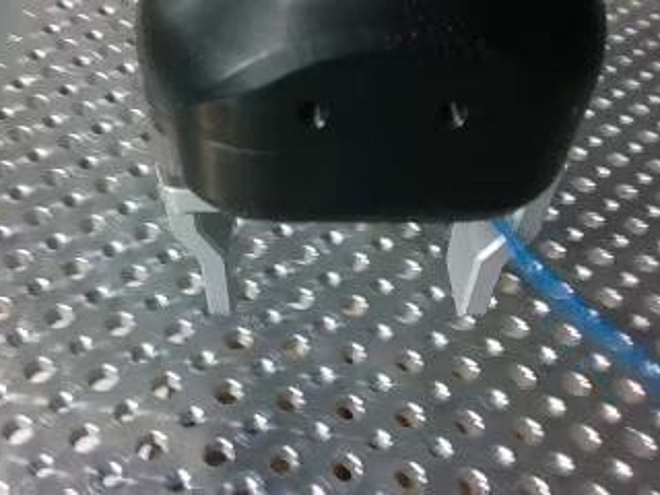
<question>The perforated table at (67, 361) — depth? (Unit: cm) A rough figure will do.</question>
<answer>20 centimetres.</answer>
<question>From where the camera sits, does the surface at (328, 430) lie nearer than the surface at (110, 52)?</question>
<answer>Yep.</answer>
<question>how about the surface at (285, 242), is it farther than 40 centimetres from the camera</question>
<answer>Nope.</answer>
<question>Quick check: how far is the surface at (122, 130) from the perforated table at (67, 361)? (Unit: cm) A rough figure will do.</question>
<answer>11 centimetres.</answer>
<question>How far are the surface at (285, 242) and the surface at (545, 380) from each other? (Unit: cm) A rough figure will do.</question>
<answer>11 centimetres.</answer>
